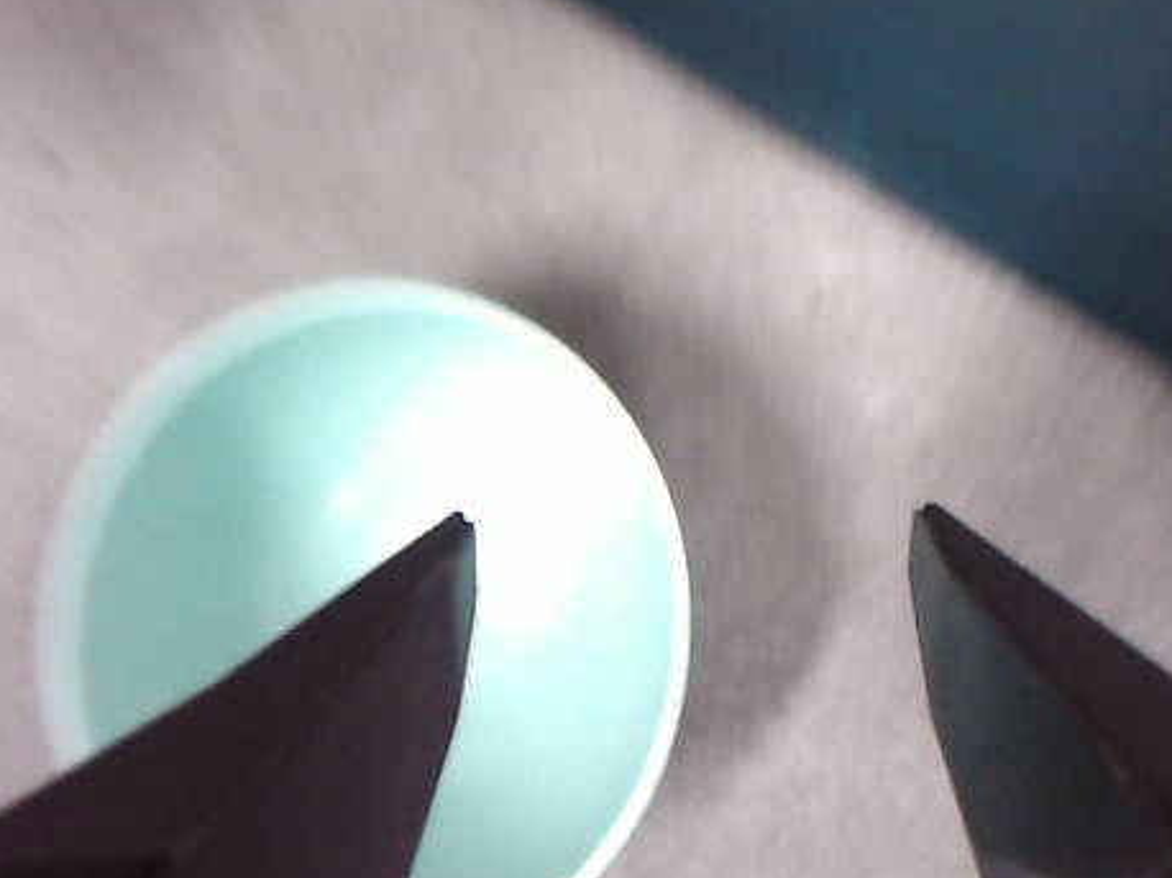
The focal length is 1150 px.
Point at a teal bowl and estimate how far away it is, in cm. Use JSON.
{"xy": [336, 415], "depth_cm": 23.9}
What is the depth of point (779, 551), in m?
0.254
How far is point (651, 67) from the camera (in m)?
0.282
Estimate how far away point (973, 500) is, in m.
0.251
